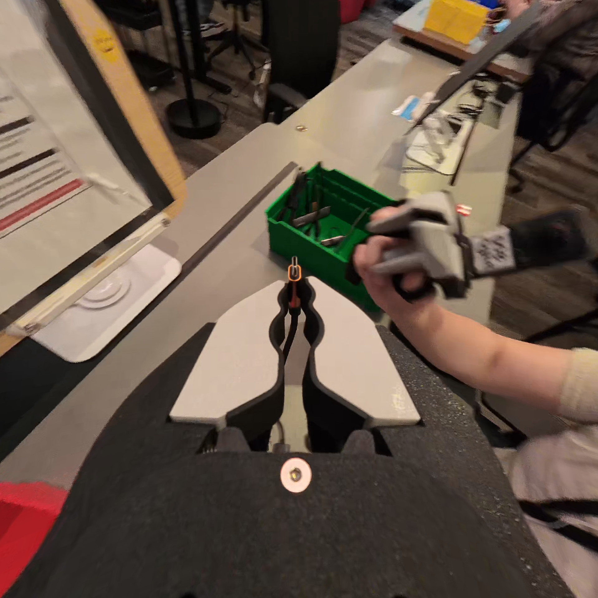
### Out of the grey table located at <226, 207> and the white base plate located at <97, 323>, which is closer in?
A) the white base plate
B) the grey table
A

